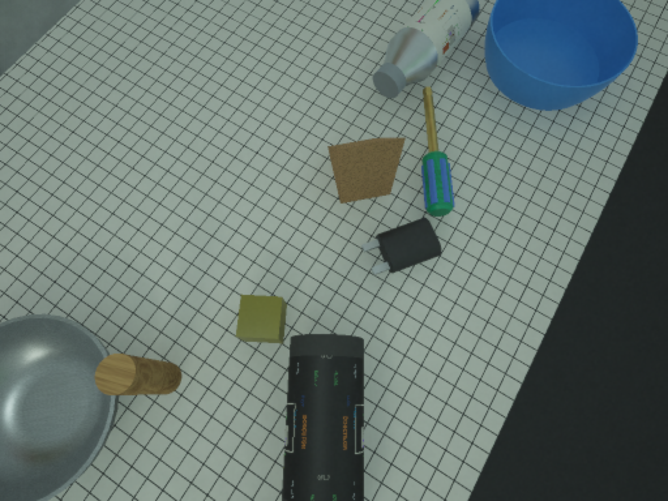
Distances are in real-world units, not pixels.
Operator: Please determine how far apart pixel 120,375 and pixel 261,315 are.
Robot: about 4.1 inches
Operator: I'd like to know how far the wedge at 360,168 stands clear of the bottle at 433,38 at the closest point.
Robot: about 1.6 inches
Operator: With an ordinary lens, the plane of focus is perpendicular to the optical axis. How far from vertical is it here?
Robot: about 72 degrees
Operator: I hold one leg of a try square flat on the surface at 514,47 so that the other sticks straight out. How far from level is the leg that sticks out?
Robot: about 90 degrees
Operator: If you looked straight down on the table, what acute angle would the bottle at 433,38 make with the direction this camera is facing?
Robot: about 39 degrees
